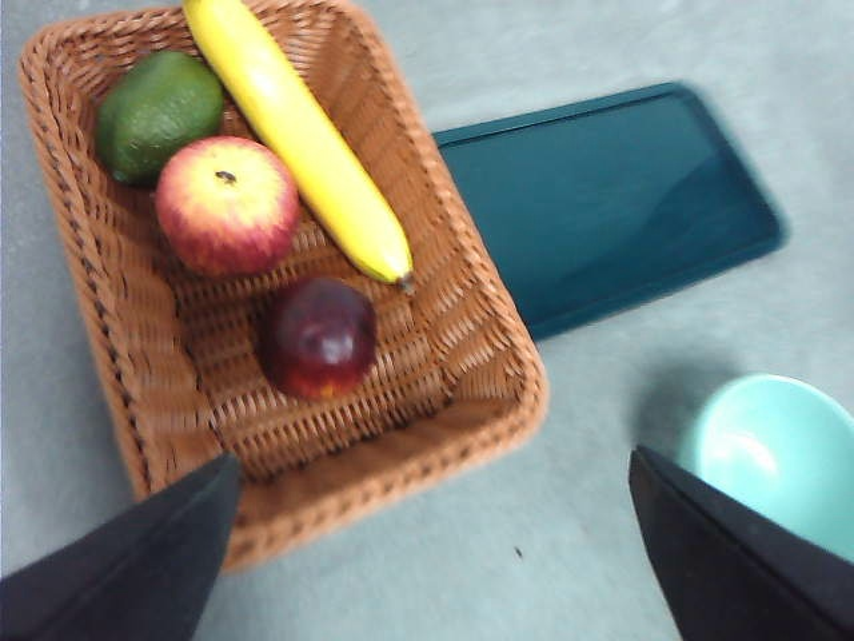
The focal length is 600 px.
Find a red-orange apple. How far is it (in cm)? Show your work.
Pixel: (228, 203)
Opposite edges: (156, 211), (298, 201)
Size in the image = sqrt((298 - 156)^2 + (211 - 201)^2) = 142 px
True size ≈ 6.8 cm
Distance = focal length * true size / size in the image = 600 * 6.8 / 142 = 28.7 cm
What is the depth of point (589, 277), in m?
0.415
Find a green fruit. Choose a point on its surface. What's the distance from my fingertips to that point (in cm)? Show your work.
Where the fingertips would meet: at (442, 467), depth ≈ 12.3 cm
Green fruit: at (158, 112), depth ≈ 31.3 cm
Ahead = object depth - fingertip depth = 31.3 - 12.3 = 19.0 cm
Right of the fingertips ≈ -14.4 cm
Down from the fingertips ≈ -13.7 cm
Distance = sqrt(ahead^2 + right^2 + down^2) = sqrt(19.0^2 + (-14.4)^2 + (-13.7)^2) = 27.5 cm
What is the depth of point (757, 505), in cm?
38.5
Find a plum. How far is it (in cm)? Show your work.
Pixel: (318, 338)
Opposite edges: (316, 279), (316, 398)
Size in the image = 398 - 279 = 119 px
True size ≈ 5.8 cm
Distance = focal length * true size / size in the image = 600 * 5.8 / 119 = 29.2 cm
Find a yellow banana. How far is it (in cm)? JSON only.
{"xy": [300, 134], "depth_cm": 33.6}
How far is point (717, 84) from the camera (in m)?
0.522
